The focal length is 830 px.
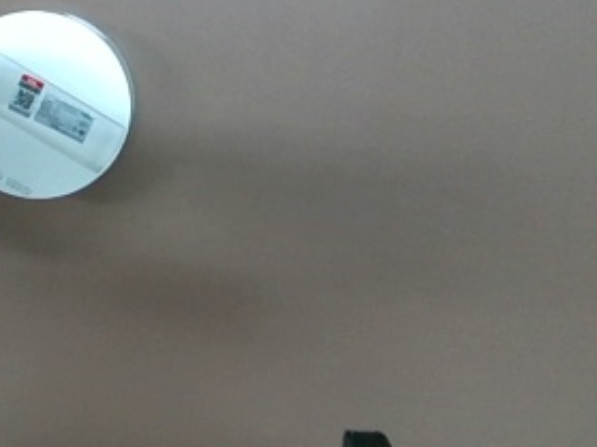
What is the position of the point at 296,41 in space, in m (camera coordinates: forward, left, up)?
(0.529, 0.001, 0.116)

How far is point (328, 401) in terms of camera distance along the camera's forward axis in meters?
0.602

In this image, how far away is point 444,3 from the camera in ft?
1.758

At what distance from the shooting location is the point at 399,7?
20.97 inches

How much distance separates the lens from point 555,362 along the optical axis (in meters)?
0.616

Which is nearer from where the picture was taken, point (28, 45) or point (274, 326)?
point (28, 45)

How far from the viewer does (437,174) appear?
56.7cm

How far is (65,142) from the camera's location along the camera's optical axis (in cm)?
49.7

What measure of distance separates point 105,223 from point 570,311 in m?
0.319

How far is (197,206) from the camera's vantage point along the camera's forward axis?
1.806 feet

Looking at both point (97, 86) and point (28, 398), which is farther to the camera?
point (28, 398)

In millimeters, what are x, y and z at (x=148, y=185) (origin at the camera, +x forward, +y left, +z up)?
(542, 99, 25)

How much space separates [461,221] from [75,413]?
11.61 inches

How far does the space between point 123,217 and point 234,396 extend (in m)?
0.149

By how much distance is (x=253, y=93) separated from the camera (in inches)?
21.04

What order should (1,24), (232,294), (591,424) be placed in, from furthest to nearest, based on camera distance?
(591,424) → (232,294) → (1,24)

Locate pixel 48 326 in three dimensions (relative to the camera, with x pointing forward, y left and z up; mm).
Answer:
(560, 171, -71)

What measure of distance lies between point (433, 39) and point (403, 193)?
0.335ft

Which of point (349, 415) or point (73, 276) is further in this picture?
point (349, 415)

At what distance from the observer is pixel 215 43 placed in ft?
1.714

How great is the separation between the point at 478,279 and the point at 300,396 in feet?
0.475

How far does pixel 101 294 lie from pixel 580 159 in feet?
1.078

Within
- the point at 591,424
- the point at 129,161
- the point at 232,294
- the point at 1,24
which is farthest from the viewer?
the point at 591,424
